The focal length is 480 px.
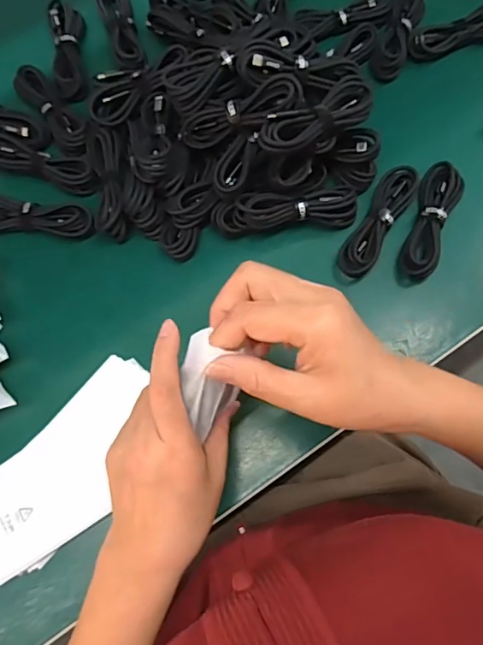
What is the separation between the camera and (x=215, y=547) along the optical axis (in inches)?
15.55

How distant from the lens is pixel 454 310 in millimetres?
422

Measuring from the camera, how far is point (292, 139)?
38.0cm

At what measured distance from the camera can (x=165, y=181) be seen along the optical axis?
42.5cm

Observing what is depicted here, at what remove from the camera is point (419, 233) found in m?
0.43

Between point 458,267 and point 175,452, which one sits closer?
point 175,452

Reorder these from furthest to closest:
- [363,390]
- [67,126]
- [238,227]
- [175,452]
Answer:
1. [67,126]
2. [238,227]
3. [175,452]
4. [363,390]

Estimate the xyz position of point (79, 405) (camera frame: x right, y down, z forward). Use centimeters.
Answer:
(-13.8, 7.2, 41.8)

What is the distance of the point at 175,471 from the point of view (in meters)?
0.29

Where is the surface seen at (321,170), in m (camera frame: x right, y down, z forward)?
(0.074, -0.139, 0.443)

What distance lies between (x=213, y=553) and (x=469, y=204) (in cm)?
38.9

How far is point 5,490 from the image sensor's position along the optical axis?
390mm

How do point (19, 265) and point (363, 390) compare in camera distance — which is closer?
point (363, 390)

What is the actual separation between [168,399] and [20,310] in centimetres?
23.8

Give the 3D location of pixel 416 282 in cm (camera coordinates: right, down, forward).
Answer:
(16.0, -3.6, 43.4)

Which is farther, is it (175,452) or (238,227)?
(238,227)

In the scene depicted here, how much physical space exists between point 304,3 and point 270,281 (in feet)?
1.36

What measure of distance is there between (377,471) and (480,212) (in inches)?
10.42

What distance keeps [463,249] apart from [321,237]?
13.4 centimetres

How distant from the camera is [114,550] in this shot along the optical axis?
307 millimetres

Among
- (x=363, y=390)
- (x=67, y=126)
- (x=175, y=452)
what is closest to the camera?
(x=363, y=390)

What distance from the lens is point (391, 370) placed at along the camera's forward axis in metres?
0.26

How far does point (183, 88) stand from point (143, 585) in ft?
1.24
